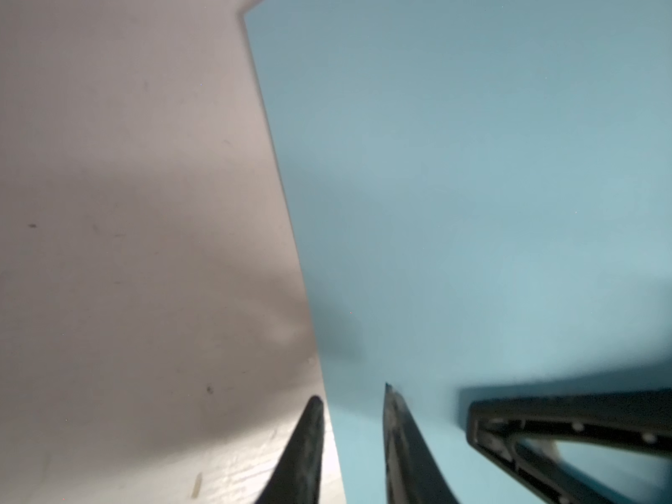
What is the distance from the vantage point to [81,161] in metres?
0.101

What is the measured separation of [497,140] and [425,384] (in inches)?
3.42

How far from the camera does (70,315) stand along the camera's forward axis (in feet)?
0.328

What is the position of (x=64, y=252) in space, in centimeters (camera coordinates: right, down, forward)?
(-9.0, 0.0, 10.0)

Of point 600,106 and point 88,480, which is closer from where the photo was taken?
point 600,106

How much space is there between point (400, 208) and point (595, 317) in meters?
0.069

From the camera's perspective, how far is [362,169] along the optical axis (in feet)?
0.340

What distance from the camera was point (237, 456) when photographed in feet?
0.367

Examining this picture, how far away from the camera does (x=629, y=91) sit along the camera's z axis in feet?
0.230

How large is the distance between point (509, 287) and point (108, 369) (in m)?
0.138

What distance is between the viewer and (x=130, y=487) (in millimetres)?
104

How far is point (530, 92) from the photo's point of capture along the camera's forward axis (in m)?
0.078

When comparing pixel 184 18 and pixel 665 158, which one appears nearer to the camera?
pixel 665 158

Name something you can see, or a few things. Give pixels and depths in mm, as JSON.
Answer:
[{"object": "blue paper", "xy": [497, 196], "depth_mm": 86}, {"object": "white table", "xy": [104, 219], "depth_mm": 103}]

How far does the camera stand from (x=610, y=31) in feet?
0.243

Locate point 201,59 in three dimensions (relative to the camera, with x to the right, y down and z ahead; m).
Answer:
(-0.051, -0.069, 0.110)

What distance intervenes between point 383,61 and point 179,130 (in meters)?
0.078
